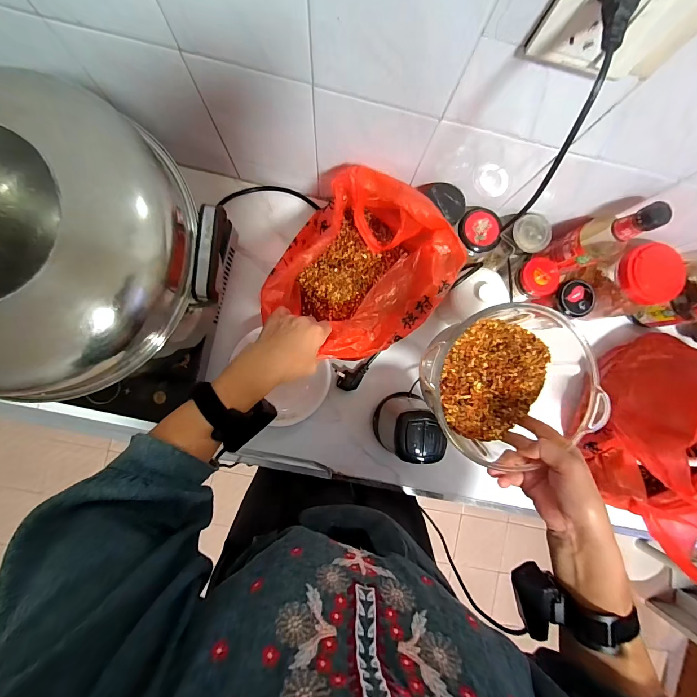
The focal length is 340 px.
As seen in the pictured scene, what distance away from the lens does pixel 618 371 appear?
1.990ft

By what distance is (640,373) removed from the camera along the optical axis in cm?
58.5

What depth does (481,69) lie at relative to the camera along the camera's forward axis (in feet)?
1.050

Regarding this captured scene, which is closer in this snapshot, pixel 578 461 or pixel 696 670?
pixel 578 461

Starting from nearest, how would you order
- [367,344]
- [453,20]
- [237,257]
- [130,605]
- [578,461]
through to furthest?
[130,605] → [453,20] → [578,461] → [367,344] → [237,257]

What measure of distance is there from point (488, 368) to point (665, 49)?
12.50 inches

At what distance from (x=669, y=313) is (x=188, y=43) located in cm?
83.2

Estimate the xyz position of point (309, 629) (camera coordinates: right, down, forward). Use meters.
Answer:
(-0.028, 0.201, 0.242)

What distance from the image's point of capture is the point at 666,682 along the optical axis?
1480 mm

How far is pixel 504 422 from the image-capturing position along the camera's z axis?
420 mm

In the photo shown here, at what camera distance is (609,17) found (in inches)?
8.85

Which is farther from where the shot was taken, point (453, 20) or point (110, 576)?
point (453, 20)

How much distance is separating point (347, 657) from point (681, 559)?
0.614m

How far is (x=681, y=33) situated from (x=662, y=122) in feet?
0.331

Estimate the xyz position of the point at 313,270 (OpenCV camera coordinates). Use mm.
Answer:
(-58, -129, 559)

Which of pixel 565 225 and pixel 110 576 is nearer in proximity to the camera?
pixel 110 576

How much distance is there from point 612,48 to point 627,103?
0.139 m

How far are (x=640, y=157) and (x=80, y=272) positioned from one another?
612mm

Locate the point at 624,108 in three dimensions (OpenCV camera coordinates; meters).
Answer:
(0.272, -0.236, 0.333)

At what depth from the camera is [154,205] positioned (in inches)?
12.75

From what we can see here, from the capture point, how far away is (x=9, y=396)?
0.347 meters

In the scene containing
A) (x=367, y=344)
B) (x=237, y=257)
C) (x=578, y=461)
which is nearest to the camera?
(x=578, y=461)

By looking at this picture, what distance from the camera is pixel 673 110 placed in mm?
326
